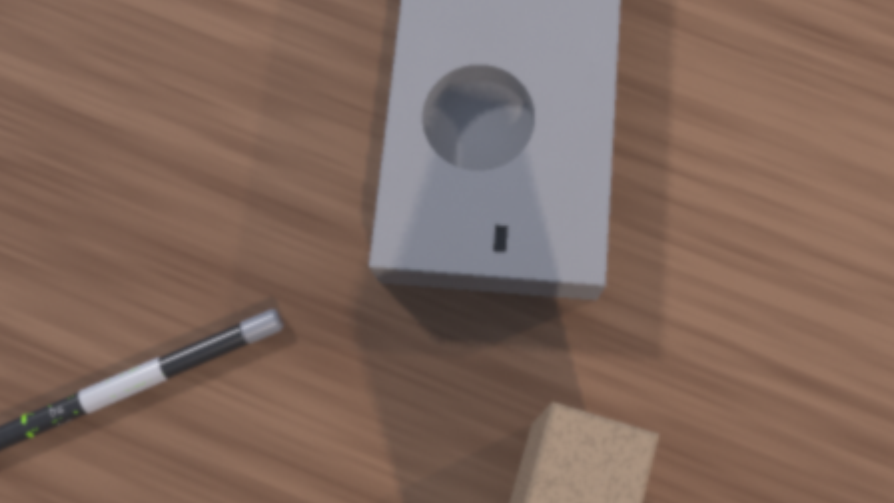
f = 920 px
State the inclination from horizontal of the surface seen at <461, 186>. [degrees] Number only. 0
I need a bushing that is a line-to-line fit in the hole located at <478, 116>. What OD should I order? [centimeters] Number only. 3.6
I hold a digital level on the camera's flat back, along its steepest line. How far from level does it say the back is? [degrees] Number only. 13
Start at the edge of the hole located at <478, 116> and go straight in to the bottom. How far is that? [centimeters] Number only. 1.3
